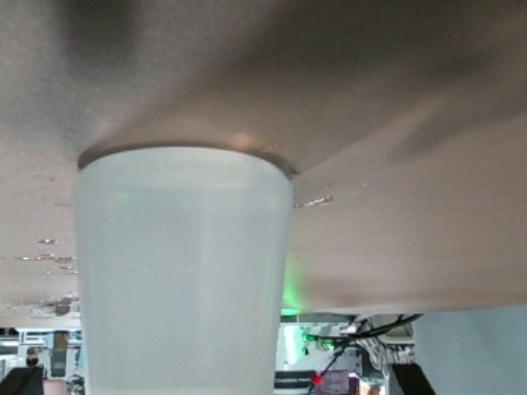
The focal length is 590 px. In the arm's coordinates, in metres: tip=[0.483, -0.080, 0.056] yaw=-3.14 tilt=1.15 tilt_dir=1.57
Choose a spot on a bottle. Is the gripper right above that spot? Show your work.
Bottle: pixel (181, 321)
Spot straight below the gripper: (218, 371)
Offset right in the image ≈ -0.010 m
Offset up in the image ≈ 0.011 m
Image right, in the arm's axes = (cos(yaw), sin(yaw)) = (cos(-3.14), sin(-3.14)) = (-1.000, -0.002)
Image up, in the arm's axes = (-sin(yaw), cos(yaw)) = (0.002, -1.000)
Move = offset right × image right + offset up × image up = -0.010 × (-1.000, -0.002) + 0.011 × (0.002, -1.000) = (0.010, -0.011) m
New position = tip + move = (0.483, -0.080) + (0.010, -0.011) = (0.493, -0.091) m
Distance to move = √(0.010² + (-0.011)²) = 0.015 m
Lined up (within 0.02 m)? 0.015 < 0.02, so yes
